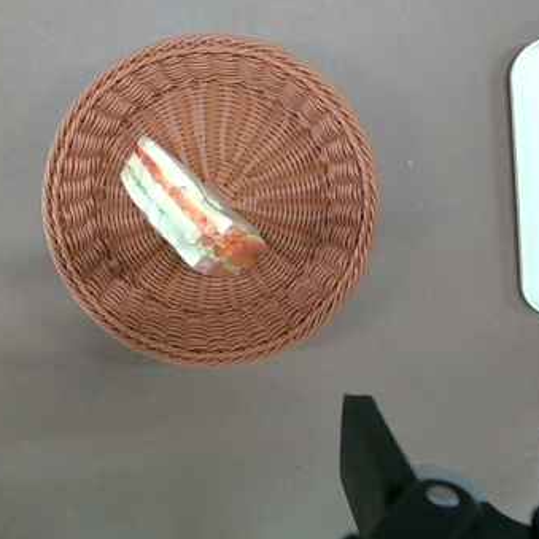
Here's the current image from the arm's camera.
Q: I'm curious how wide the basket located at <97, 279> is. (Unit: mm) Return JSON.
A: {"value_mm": 294}
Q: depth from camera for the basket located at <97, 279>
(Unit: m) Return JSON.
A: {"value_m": 0.570}
